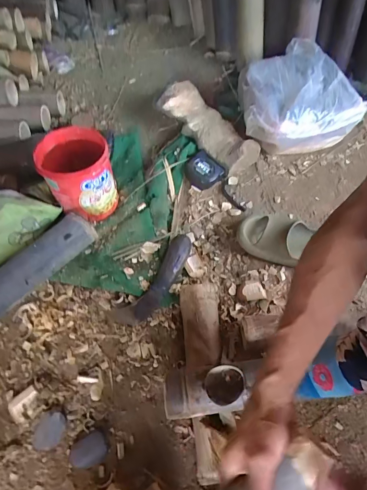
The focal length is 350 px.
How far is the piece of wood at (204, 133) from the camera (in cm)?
92.1
